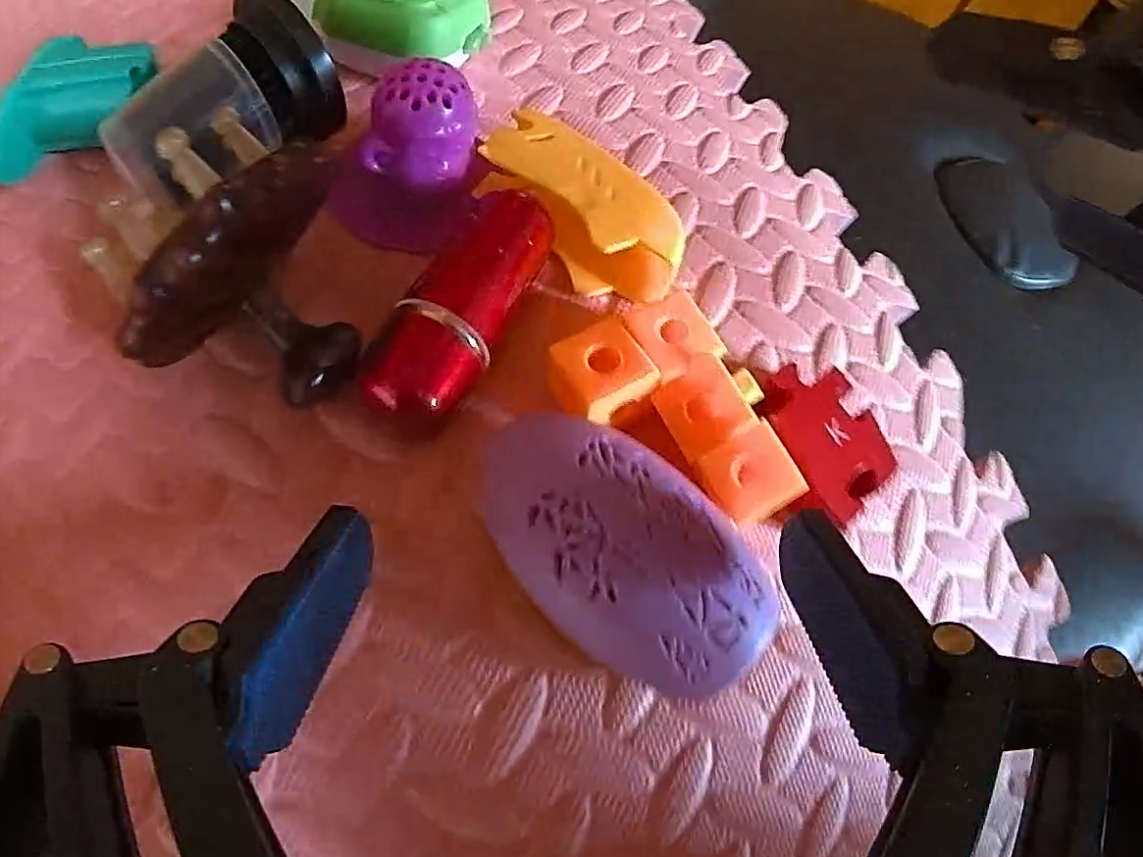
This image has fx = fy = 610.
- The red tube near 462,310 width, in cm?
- Around 2.3 cm.
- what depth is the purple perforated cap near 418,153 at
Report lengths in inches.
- Around 6.0 in.
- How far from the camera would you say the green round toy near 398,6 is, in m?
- Around 0.173 m.
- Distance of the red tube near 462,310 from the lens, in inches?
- Around 5.3 in.
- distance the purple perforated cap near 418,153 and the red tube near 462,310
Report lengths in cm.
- Around 5.0 cm.
